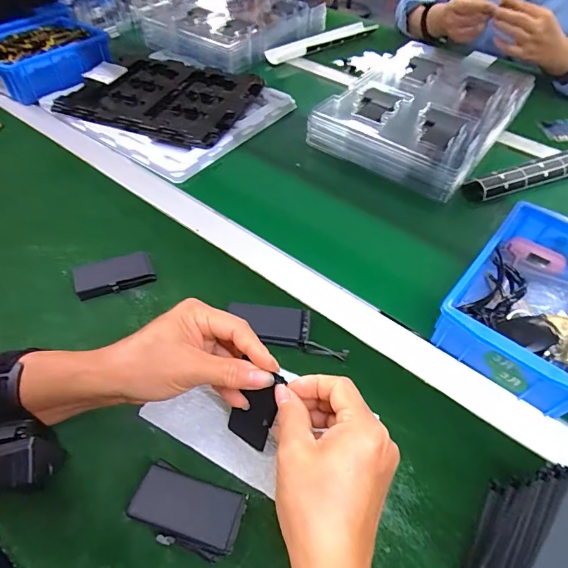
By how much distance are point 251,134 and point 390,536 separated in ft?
1.791

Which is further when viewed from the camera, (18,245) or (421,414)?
(18,245)

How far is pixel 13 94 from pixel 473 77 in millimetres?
758

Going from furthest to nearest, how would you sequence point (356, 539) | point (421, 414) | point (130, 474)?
1. point (421, 414)
2. point (130, 474)
3. point (356, 539)

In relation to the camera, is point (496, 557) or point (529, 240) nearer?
point (496, 557)

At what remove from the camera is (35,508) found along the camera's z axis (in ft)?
0.945

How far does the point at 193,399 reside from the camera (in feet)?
1.128

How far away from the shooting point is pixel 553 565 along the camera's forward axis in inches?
8.56

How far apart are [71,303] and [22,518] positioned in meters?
0.189

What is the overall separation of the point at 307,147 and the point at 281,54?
0.895 ft

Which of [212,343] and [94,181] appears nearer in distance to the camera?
[212,343]

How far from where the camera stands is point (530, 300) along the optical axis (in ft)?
1.372

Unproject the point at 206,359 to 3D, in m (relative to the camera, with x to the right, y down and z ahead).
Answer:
(-0.054, 0.053, 0.277)

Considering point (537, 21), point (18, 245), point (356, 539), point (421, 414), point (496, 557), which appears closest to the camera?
point (356, 539)

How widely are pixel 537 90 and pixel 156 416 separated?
0.894 meters

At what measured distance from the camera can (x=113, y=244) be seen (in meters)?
0.452

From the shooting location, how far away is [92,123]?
0.583m

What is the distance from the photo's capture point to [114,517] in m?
0.284

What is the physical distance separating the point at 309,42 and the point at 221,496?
2.717ft

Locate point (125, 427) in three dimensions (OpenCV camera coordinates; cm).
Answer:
(-13.1, 11.9, 32.6)

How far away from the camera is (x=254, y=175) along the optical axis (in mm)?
616

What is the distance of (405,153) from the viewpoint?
0.549 metres

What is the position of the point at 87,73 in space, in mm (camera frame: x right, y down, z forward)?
(-312, -334, 624)
